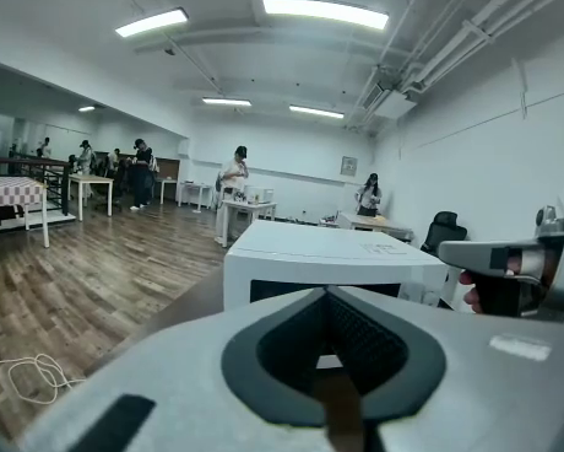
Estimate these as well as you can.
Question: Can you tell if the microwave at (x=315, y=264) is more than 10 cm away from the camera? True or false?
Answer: true

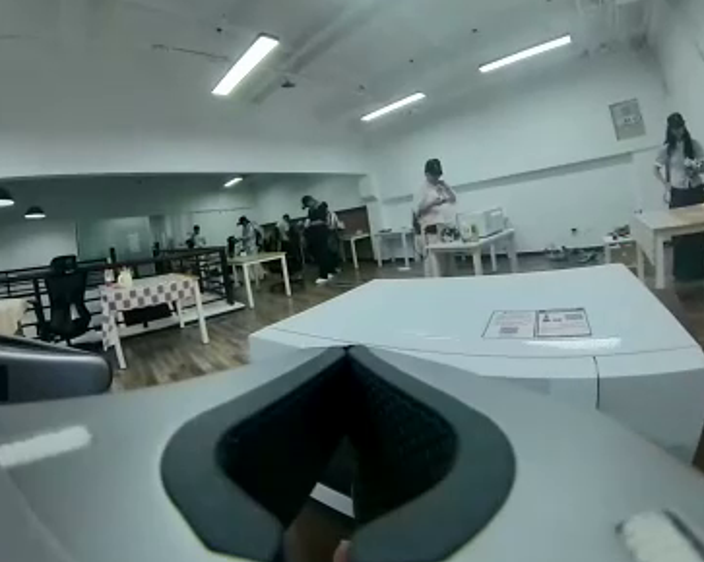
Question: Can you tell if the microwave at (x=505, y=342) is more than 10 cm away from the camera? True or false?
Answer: true

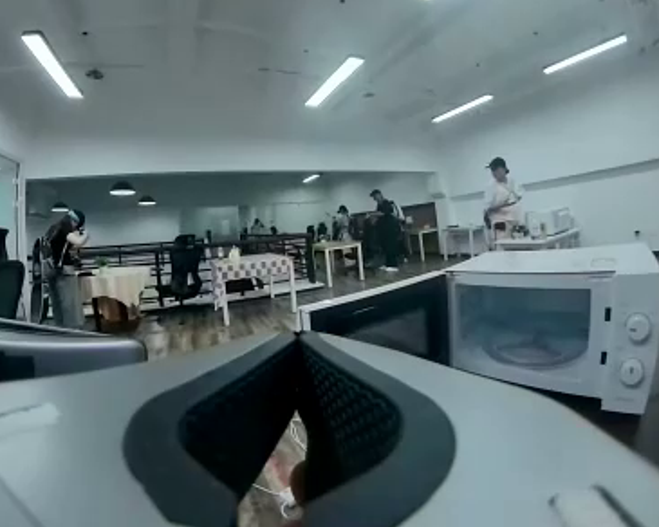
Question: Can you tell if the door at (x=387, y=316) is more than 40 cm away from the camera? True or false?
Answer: true

